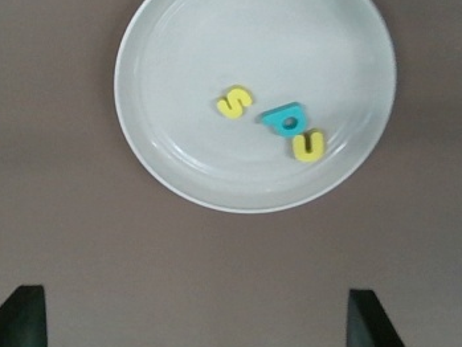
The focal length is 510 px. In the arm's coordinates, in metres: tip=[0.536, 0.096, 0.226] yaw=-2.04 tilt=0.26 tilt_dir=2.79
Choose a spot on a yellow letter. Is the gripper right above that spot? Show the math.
Yellow letter: at (236, 101)
Where the gripper would land: (207, 81)
Error right in the image ≈ 0.022 m
Error up in the image ≈ -0.014 m
Image right, in the arm's axes = (cos(yaw), sin(yaw)) = (cos(-2.04), sin(-2.04)) = (-0.452, -0.892)
Image up, in the arm's axes = (-sin(yaw), cos(yaw)) = (0.892, -0.452)
Move = error right × image right + error up × image up = 0.022 × (-0.452, -0.892) + (-0.014) × (0.892, -0.452) = (-0.022, -0.013) m
Goal = tip + move = (0.536, 0.096) + (-0.022, -0.013) = (0.514, 0.083) m
Length of the move = √((-0.022)² + (-0.013)²) = 0.026 m
Lined up (within 0.02 m)? 0.026 ≥ 0.02, so no
